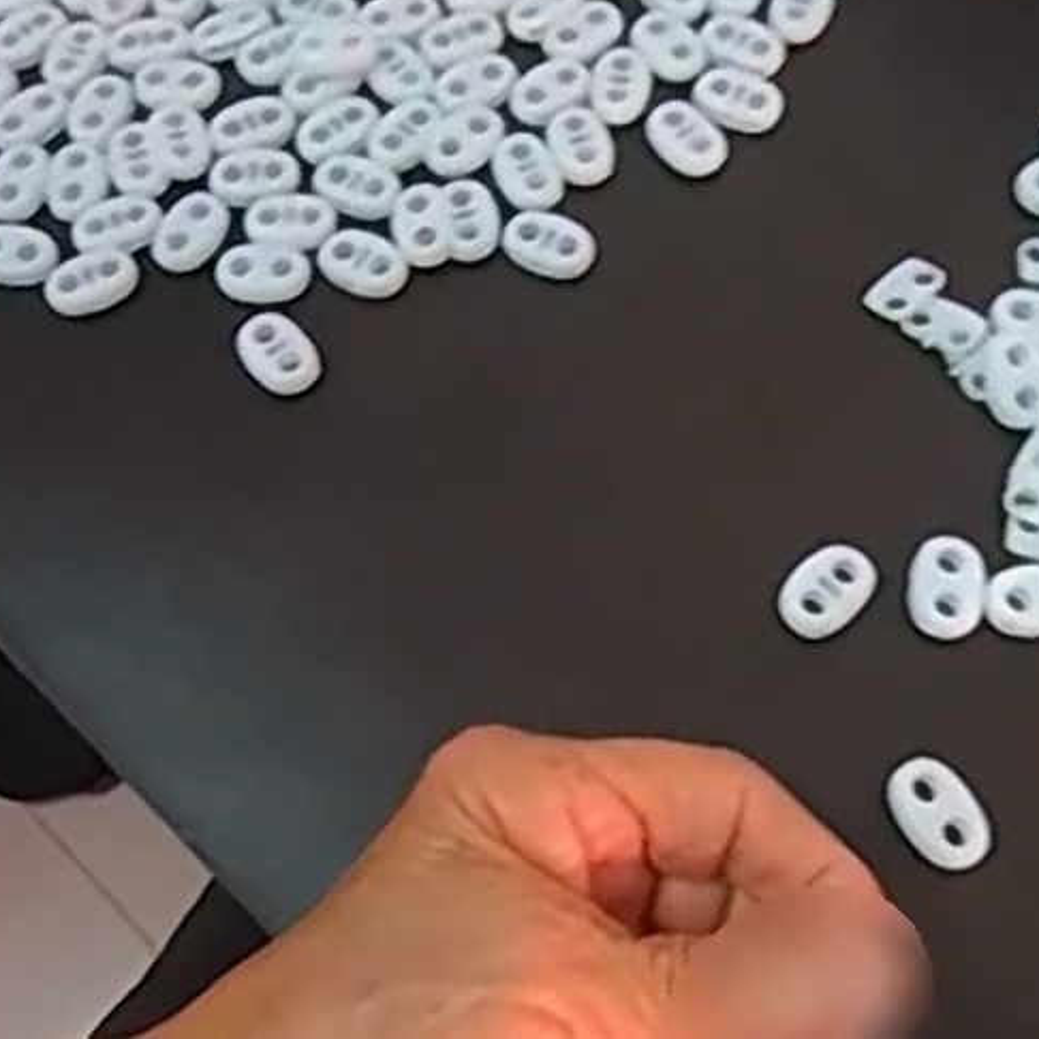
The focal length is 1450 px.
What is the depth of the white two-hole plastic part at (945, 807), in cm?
29.4
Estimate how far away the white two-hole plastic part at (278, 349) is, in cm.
34.8
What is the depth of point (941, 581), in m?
0.311
